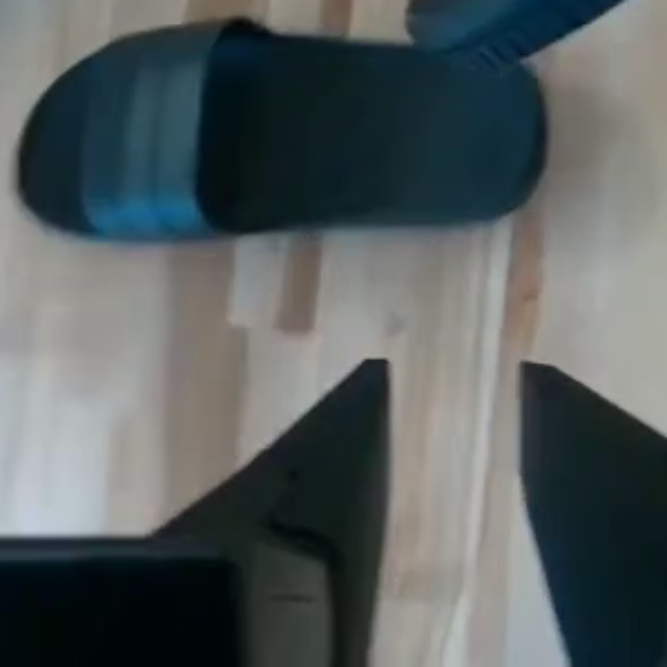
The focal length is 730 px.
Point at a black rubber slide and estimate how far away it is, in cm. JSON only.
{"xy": [224, 128], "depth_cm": 32.1}
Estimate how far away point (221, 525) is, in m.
0.06
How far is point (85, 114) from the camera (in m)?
0.34
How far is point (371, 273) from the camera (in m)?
0.35
